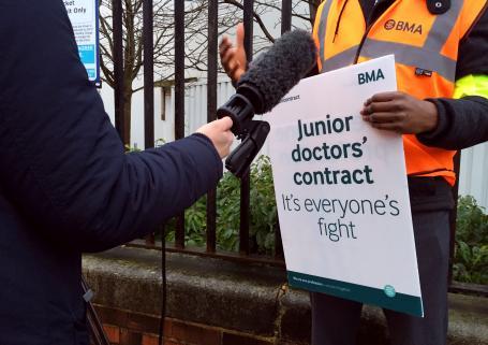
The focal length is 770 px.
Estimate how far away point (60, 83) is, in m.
1.477
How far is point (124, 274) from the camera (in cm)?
288.7
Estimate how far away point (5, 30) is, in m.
1.441
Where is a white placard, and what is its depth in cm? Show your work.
Pixel: (344, 191)
Opposite edges: (321, 75), (366, 301)
Apparent size = √((366 - 321)² + (301 - 75)²) = 230 px
Actual size ≈ 58.0 cm
Distance from the camera = focal length · actual size / apparent size = 770 · 58.0 / 230 = 194.2 cm
